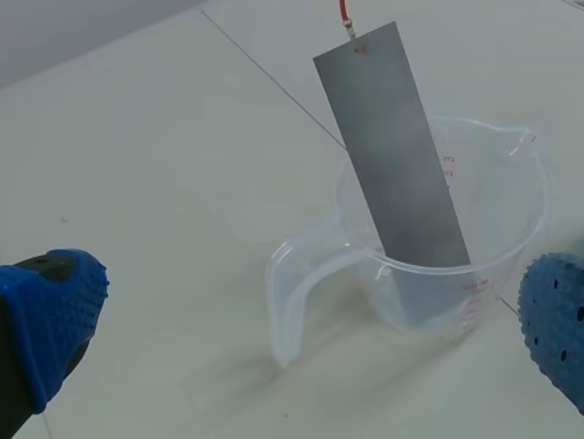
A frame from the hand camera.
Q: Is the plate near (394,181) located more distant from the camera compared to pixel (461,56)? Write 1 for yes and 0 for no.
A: 0
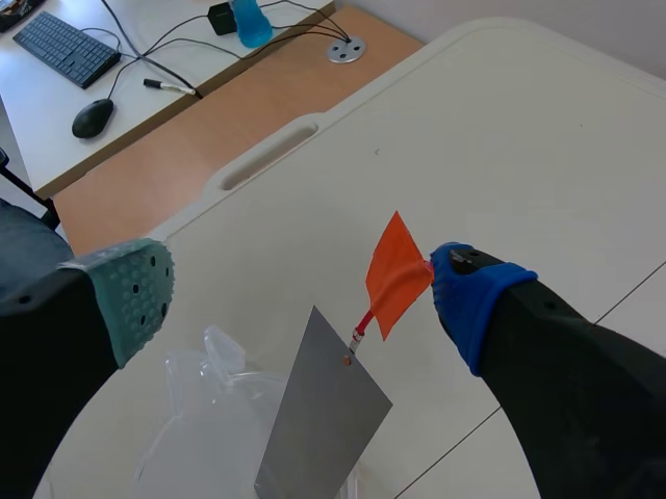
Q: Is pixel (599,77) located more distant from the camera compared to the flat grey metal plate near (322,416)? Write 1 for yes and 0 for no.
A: 1
